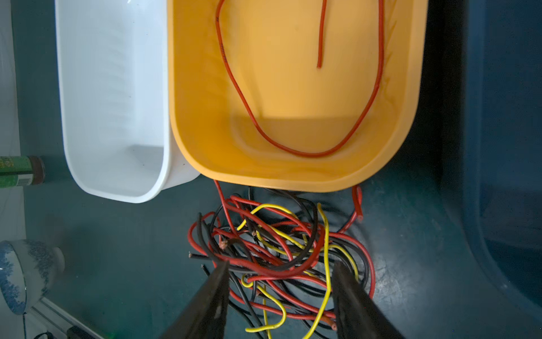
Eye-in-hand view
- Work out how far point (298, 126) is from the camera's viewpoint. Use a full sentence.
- The camera sees point (298, 126) at a depth of 17.4 cm.
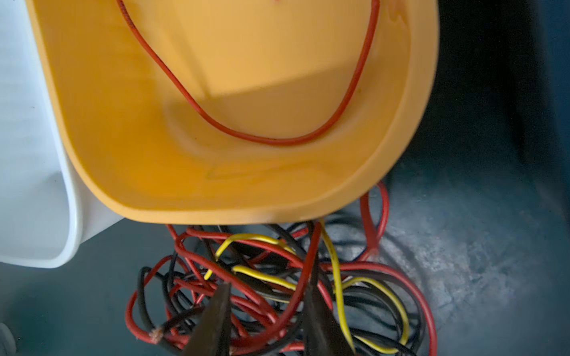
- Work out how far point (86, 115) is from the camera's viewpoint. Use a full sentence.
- The camera sees point (86, 115) at a depth of 13.0 cm.
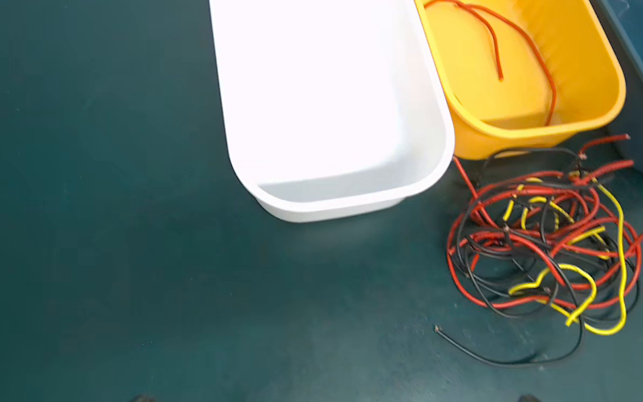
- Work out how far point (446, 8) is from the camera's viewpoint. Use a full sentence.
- The camera sees point (446, 8) at a depth of 39.3 cm.
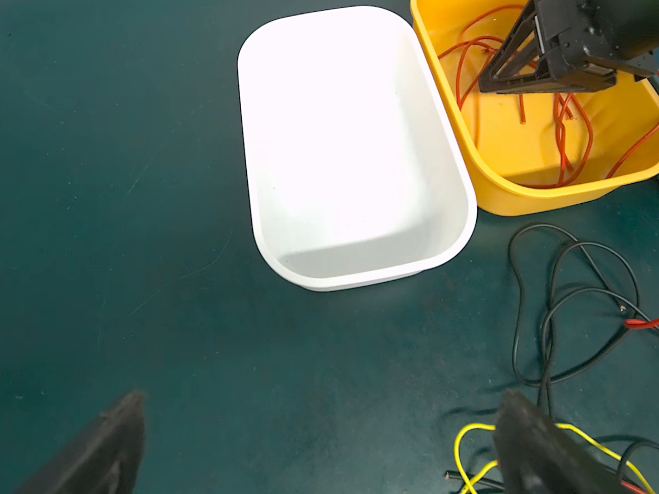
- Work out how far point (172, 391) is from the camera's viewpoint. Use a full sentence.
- The camera sees point (172, 391) at a depth of 29.7 cm.
